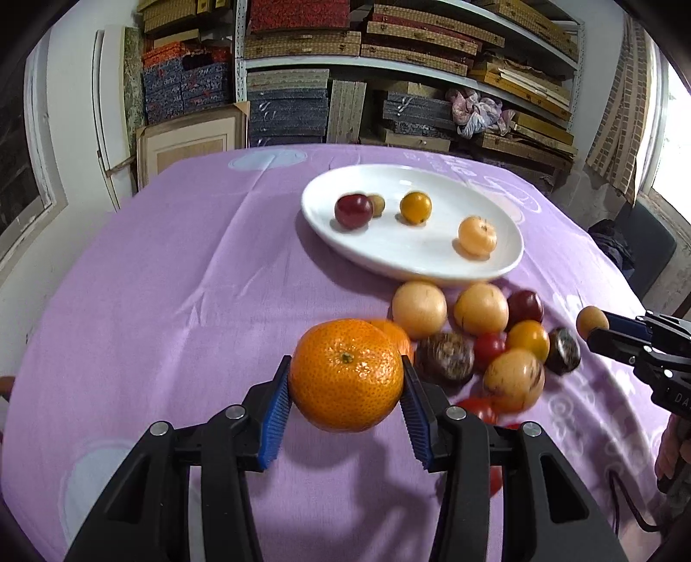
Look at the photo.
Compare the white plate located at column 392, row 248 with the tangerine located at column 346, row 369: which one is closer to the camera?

the tangerine

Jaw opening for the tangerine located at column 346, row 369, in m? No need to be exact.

0.04 metres

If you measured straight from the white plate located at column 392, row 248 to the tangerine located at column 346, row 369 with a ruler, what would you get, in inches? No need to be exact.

7 inches

